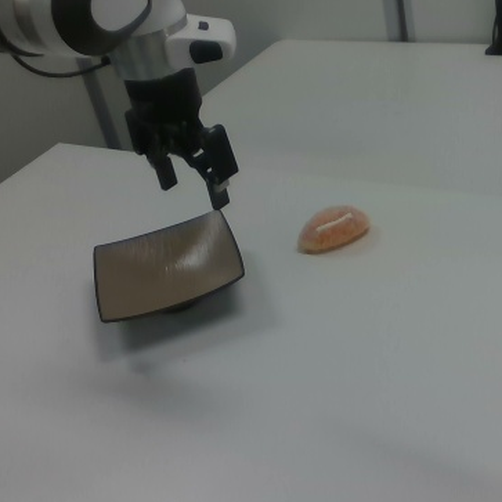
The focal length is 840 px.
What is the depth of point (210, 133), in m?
0.885
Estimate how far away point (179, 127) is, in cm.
90.5
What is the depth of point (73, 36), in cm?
73.6
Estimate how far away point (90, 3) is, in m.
0.728
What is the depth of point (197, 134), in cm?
90.1
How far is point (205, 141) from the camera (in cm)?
88.3
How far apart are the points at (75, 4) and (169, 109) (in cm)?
17.9
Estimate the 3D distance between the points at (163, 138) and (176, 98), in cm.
7.4
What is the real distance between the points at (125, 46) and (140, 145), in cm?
17.0
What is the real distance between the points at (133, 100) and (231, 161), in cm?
12.1
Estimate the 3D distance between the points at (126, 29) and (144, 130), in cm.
21.7
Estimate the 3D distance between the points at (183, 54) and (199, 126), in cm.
8.9
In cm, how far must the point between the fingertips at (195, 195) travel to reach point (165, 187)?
4.5
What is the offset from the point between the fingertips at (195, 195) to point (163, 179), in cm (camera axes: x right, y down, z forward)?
-4.0, -2.0, 1.4
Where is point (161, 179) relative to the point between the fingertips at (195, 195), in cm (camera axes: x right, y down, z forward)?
-4.3, -2.0, 1.1
